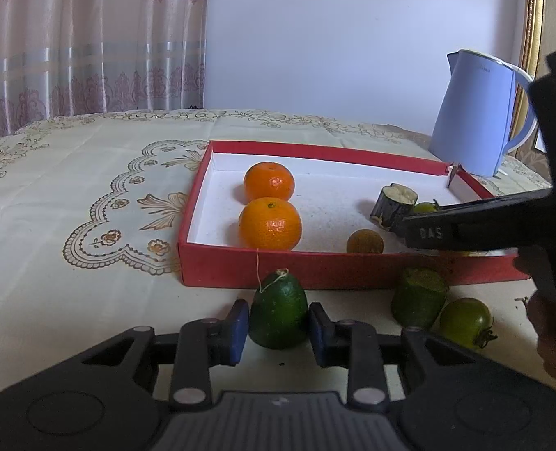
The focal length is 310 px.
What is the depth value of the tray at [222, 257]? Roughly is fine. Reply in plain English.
The camera is 171 mm from the tray at [222, 257].
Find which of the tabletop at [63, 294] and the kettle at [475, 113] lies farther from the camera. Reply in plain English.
The kettle lies farther out.
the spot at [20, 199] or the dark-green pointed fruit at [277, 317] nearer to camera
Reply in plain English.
The dark-green pointed fruit at [277, 317] is nearer.
